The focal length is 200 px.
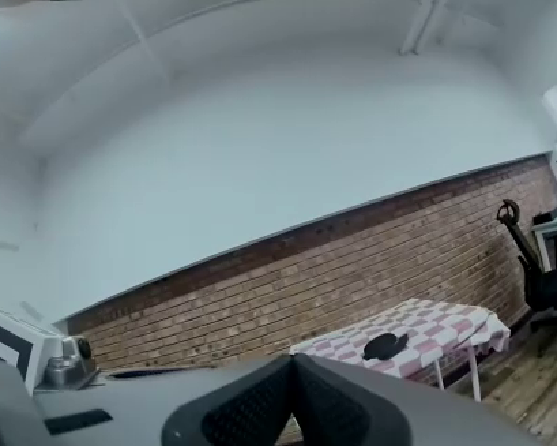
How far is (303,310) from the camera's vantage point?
3.742ft

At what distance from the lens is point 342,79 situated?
1427 mm

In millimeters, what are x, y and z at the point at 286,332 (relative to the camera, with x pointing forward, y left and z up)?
(1112, -40, -645)

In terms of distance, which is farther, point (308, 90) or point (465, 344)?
point (308, 90)

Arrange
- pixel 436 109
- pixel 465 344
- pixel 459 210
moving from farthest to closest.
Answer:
1. pixel 436 109
2. pixel 459 210
3. pixel 465 344

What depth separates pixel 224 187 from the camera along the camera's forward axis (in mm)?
1234

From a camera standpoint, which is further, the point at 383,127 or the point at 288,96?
the point at 288,96

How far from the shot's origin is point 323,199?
1.17 metres

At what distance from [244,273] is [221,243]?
0.24 metres

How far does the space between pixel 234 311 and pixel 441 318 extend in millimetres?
1106

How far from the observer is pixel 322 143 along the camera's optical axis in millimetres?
1271

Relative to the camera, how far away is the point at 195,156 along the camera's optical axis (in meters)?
1.30

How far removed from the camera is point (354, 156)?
1.24m

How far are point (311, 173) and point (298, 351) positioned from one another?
101.2 centimetres

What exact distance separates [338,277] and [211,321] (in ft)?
2.74

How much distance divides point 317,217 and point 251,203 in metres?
0.39

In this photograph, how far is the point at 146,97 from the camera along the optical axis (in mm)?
1490

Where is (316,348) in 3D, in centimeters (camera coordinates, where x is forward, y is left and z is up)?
(91.7, -18.8, -63.9)

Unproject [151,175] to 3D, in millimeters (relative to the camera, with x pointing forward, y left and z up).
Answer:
(1298, 848, 337)

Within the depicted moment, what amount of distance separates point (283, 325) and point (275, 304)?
0.13m

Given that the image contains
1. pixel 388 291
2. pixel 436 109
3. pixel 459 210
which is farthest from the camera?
pixel 436 109

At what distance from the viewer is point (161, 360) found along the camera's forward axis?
1121 mm

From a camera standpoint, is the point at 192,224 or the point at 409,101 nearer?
the point at 192,224
